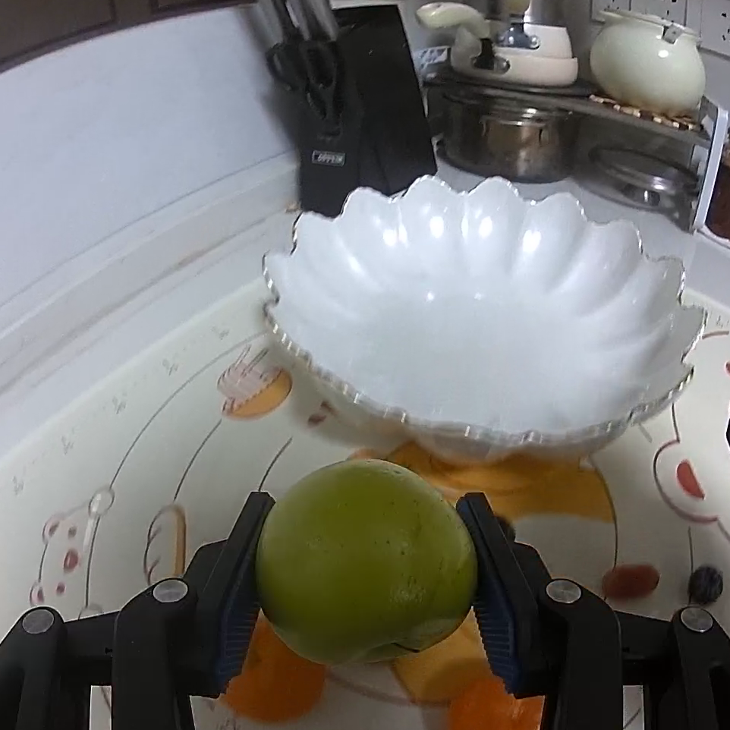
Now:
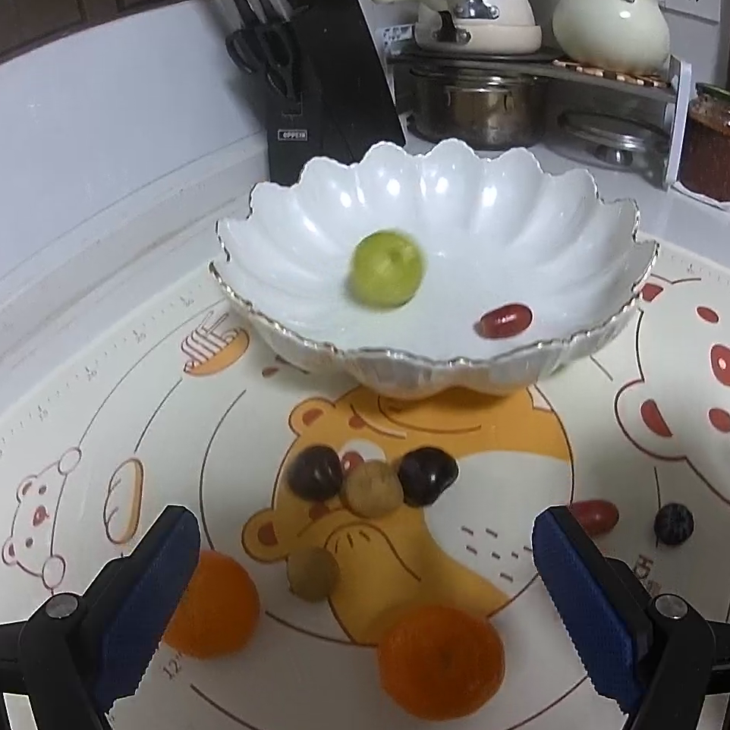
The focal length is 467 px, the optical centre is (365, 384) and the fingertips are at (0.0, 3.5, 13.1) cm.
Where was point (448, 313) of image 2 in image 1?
[493, 364]
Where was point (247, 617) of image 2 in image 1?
[311, 683]
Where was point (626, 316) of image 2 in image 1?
[679, 390]
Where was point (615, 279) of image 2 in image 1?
[659, 340]
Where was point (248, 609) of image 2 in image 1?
[313, 675]
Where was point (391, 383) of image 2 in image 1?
[455, 451]
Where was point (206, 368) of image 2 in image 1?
[246, 410]
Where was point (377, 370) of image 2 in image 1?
[449, 445]
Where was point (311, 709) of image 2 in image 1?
out of view
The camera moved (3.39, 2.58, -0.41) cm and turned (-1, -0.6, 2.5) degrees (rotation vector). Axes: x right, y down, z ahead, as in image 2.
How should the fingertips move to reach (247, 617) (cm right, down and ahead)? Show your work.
Match in image 1: (311, 683)
Lens distortion: too large to triangulate
Depth by eye ≈ 16.3 cm
Right of the camera ≈ -4.7 cm
Down from the camera ≈ 9.1 cm
Offset = (right, down, depth) - fingertips = (-4.7, 9.1, 16.3) - (0.0, 3.5, 13.1) = (-4.7, 5.6, 3.2) cm
Would the fingertips close on that exact spot? no
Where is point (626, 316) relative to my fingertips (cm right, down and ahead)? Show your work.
Match in image 1: (679, 390)
Lens distortion: too large to triangulate
Depth by eye ≈ 19.6 cm
Right of the camera ≈ 12.4 cm
Down from the camera ≈ -3.2 cm
Offset = (right, down, depth) - fingertips = (12.4, -3.2, 19.6) - (0.0, 3.5, 13.1) = (12.4, -6.7, 6.5) cm
Would the fingertips close on that exact spot? no
